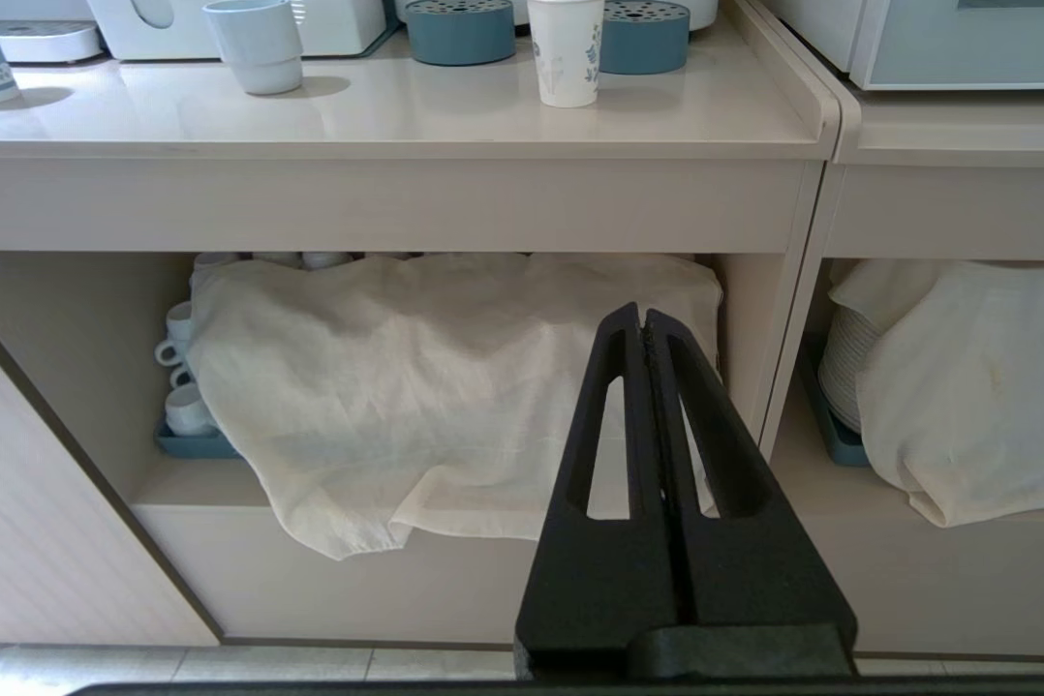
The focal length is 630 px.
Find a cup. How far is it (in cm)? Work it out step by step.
Pixel: (253, 26)
Edge pixels: (221, 54), (299, 33)
Span in pixels = √((299 - 221)² + (54 - 33)²) = 81 px
Actual span ≈ 7.2 cm
Distance from the camera = focal length · actual span / span in pixels = 630 · 7.2 / 81 = 56.0 cm
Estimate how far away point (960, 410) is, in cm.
78.1
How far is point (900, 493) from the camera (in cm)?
83.6
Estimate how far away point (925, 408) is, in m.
0.783
